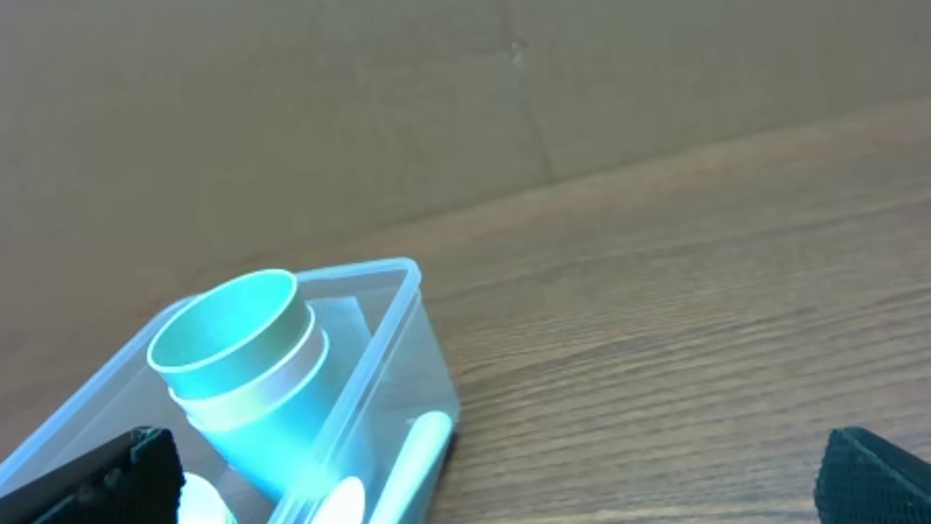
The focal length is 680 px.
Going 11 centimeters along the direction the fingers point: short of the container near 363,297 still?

yes

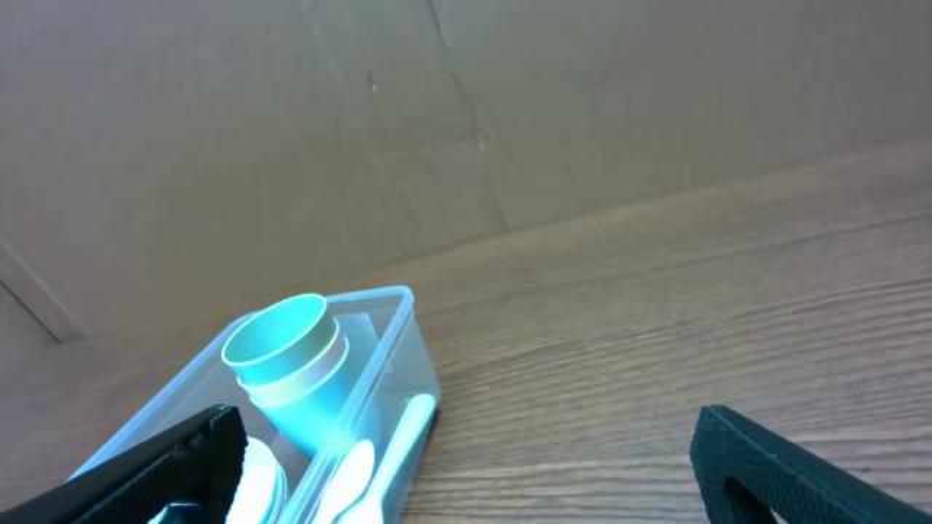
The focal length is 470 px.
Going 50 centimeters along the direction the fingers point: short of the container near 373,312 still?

no

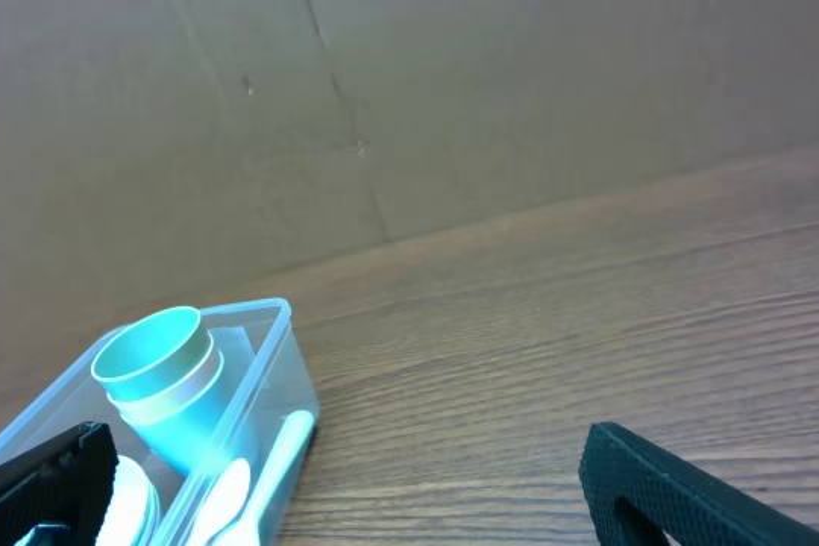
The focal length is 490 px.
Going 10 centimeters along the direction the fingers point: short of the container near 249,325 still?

yes

